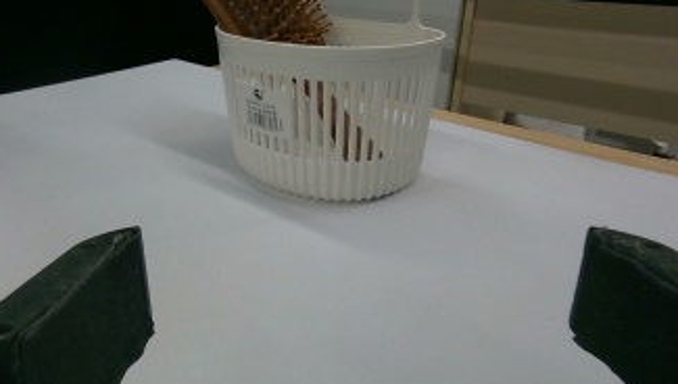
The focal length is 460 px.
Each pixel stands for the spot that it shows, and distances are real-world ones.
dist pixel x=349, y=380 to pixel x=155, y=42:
146 cm
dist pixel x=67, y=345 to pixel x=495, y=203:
29 cm
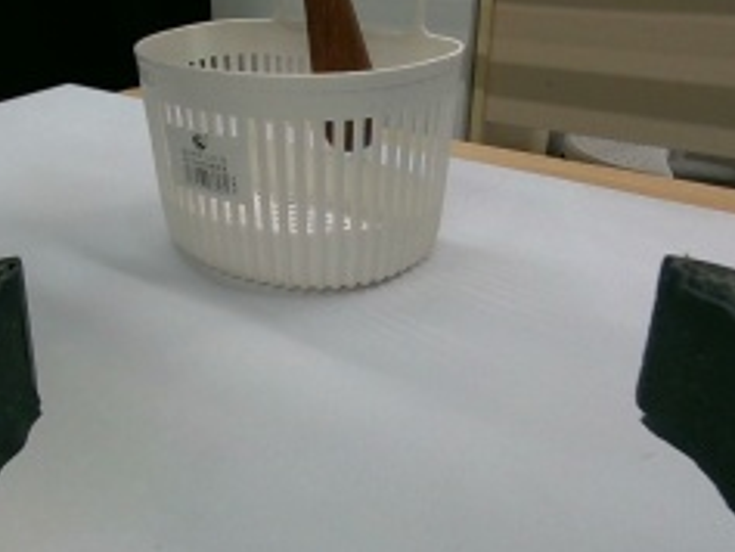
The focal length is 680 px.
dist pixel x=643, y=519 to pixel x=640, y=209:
24 cm
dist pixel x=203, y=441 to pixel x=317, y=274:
10 cm
